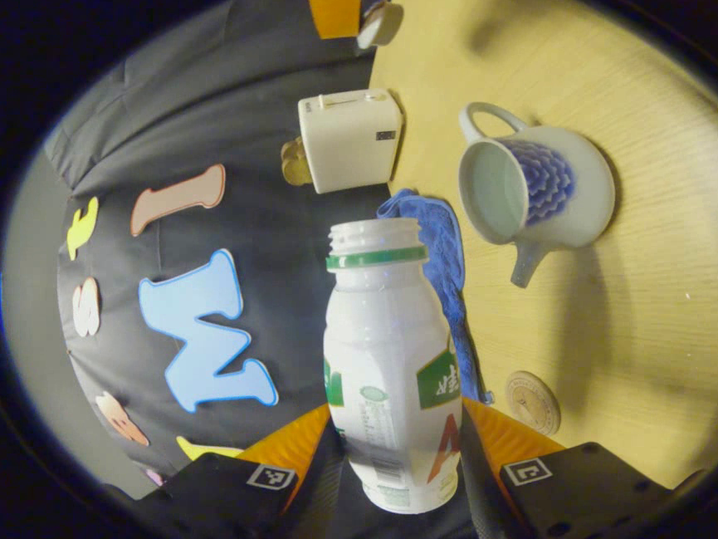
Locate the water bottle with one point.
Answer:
[392,373]

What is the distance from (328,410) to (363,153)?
1.586 feet

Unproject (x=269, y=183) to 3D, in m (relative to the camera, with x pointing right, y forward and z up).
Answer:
(-0.216, 0.576, 0.232)

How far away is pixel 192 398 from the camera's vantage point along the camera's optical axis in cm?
47.3

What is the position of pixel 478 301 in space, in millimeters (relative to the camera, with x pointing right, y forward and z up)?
(153, 314, -45)

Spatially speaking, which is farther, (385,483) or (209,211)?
(209,211)

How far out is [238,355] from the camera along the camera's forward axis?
1.645 feet

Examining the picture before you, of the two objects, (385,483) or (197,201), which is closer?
(385,483)

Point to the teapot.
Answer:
(533,193)

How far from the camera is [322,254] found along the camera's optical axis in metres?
0.556

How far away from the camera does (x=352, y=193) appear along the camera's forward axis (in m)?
0.590

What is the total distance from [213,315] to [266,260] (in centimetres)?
18.3

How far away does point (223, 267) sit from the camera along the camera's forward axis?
54.0 centimetres

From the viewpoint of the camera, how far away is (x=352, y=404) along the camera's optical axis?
0.285 feet

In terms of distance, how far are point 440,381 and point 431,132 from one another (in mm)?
380

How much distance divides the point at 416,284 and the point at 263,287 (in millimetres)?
500

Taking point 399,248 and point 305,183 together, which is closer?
point 399,248

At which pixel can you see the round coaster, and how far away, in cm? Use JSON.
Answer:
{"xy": [533, 400], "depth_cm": 21.4}

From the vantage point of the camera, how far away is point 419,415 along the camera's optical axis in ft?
0.264

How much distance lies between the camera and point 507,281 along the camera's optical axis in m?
0.246
